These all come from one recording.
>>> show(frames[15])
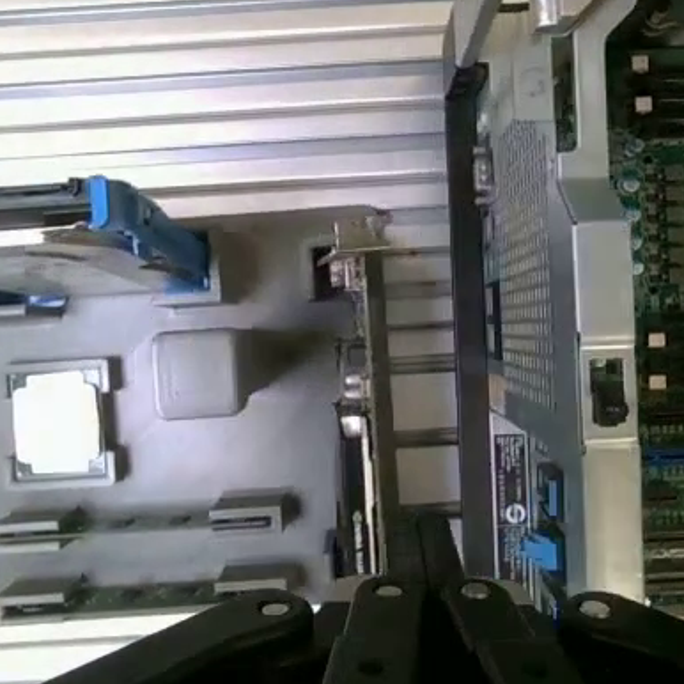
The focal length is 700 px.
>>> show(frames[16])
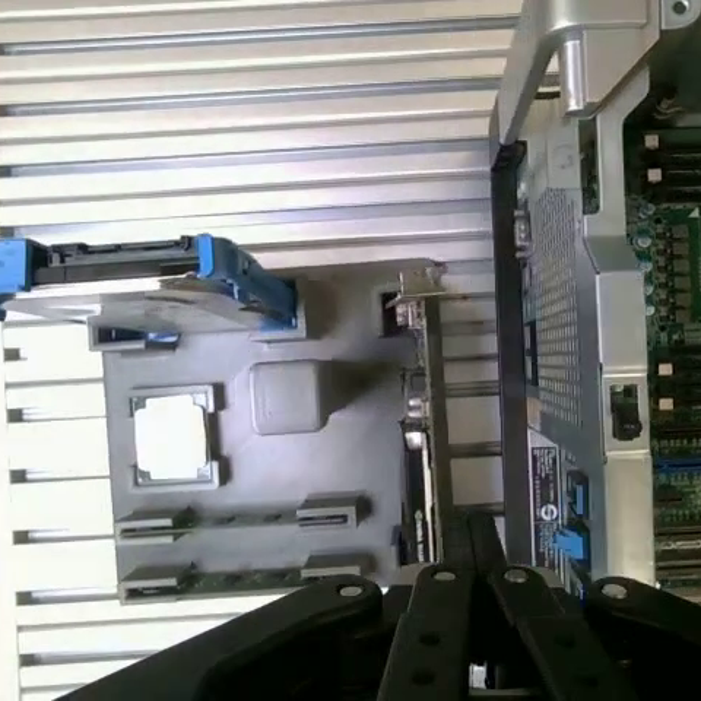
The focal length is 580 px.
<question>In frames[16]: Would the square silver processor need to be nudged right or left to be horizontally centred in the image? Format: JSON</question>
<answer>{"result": "right"}</answer>
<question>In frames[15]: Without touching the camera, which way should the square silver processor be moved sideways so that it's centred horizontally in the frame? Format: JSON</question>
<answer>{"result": "right"}</answer>
